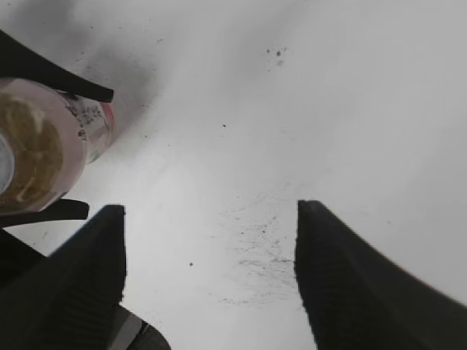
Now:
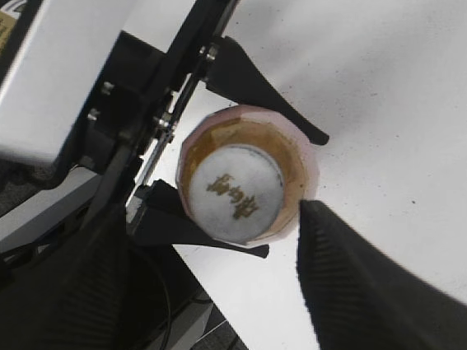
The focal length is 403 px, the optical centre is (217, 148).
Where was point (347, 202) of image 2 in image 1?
[169, 148]
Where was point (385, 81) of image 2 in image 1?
[167, 31]
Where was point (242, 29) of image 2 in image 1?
[19, 12]
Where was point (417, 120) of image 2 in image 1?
[204, 59]
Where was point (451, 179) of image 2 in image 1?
[247, 102]
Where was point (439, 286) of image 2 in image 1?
[265, 196]
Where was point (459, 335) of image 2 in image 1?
on the gripper
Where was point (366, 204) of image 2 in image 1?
[186, 145]
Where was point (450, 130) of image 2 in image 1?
[233, 60]
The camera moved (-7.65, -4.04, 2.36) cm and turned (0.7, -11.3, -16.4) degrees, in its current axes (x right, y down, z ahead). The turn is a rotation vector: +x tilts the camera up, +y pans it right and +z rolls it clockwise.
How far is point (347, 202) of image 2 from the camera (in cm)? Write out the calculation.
Match in image 1: (169, 148)
Lens distortion: small
With the camera's turn undone = (169, 148) rotated by (-0.7, 11.3, 16.4) degrees = (249, 151)
Parallax in x = 249 - 347 = -98 px
Pixels from centre = 249 - 217 = 32 px
Depth = (focal length · move right - pixels from centre · move ahead) / parallax = (403 · (-7.65) - 32 · 2.36) / (-98) = (-3082.95 - 75.52) / (-98) = -3158.47 / (-98) = 32.2 cm
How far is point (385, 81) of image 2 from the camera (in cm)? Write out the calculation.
Match in image 1: (167, 31)
Lens distortion: small
With the camera's turn undone = (167, 31) rotated by (-0.7, 11.3, 16.4) degrees = (280, 38)
Parallax in x = 280 - 385 = -105 px
Pixels from centre = 280 - 217 = 63 px
Depth = (focal length · move right - pixels from centre · move ahead) / parallax = (403 · (-7.65) - 63 · 2.36) / (-105) = (-3082.95 - 148.68) / (-105) = -3231.63 / (-105) = 30.8 cm
